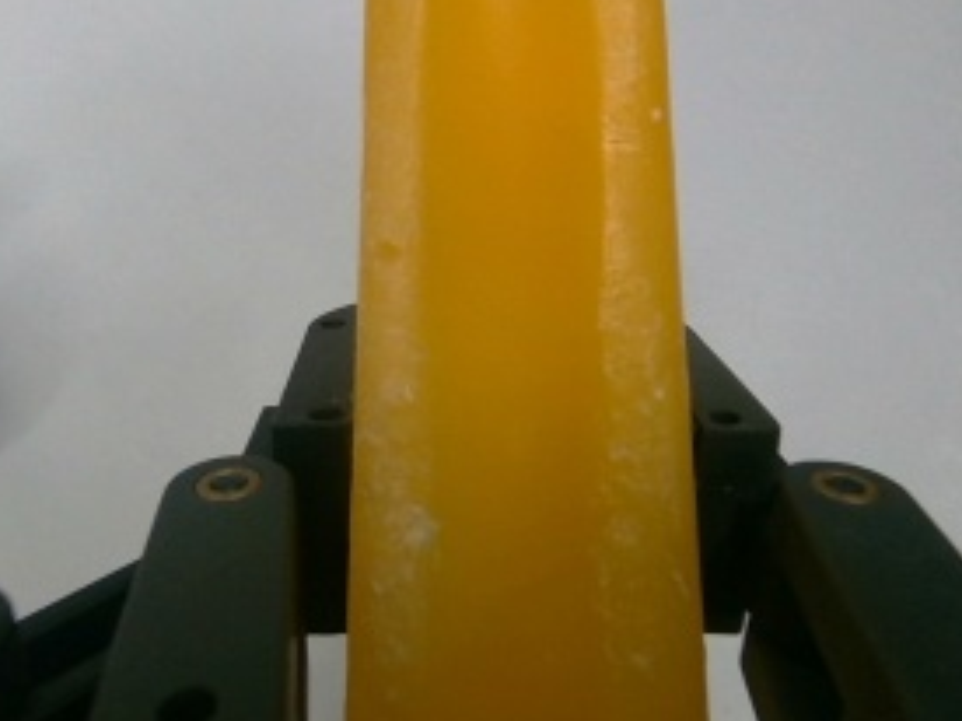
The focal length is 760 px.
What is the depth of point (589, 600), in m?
0.070
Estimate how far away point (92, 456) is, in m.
0.195
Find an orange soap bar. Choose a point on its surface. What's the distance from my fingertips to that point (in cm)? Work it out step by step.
Where the fingertips would meet: pixel (478, 352), depth ≈ 10.8 cm
Orange soap bar: pixel (522, 624), depth ≈ 6.9 cm
Forward = object depth - fingertip depth = 6.9 - 10.8 = -3.9 cm
Right of the fingertips ≈ 0.2 cm
Down from the fingertips ≈ 2.6 cm
Total distance = √(forward² + right² + down²) = √((-3.9)² + 0.2² + 2.6²) = 4.7 cm
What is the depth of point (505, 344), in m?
0.074
